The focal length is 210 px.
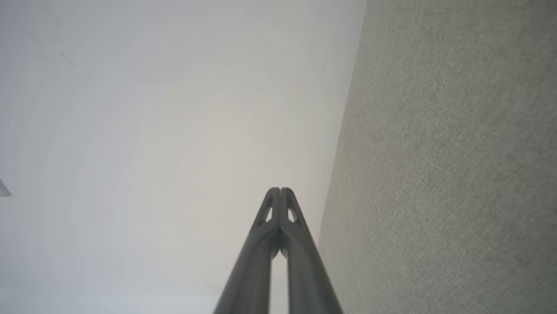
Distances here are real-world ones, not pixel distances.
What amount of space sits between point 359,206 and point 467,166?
17.2cm

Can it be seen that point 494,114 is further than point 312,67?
No

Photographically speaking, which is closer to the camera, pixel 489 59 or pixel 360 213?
pixel 489 59

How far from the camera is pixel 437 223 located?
6.32 inches

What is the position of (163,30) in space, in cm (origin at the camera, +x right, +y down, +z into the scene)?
(-23.3, -25.9, 43.2)

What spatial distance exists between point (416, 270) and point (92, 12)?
665 mm

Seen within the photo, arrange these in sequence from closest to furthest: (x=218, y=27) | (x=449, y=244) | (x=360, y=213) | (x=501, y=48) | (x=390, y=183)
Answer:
(x=501, y=48) → (x=449, y=244) → (x=390, y=183) → (x=360, y=213) → (x=218, y=27)

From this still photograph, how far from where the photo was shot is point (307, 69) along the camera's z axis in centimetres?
49.4

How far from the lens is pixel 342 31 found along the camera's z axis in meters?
0.47

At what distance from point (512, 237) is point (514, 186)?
2.8 centimetres

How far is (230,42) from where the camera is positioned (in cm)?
45.6

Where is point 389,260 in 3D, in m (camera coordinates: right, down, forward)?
(0.120, 0.111, 0.225)

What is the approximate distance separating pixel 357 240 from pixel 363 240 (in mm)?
18

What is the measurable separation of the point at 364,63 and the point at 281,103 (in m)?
0.24

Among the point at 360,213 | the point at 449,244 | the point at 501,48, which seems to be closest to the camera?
the point at 501,48

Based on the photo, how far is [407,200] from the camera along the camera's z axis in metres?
0.20

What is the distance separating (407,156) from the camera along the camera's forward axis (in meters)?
0.20

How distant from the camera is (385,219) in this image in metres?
0.23

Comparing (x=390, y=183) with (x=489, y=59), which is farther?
(x=390, y=183)

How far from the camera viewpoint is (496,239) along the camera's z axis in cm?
11.8

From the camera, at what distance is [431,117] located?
0.17m

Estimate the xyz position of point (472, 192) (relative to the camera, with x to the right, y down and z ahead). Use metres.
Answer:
(0.125, 0.023, 0.132)

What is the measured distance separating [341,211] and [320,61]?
0.34 meters
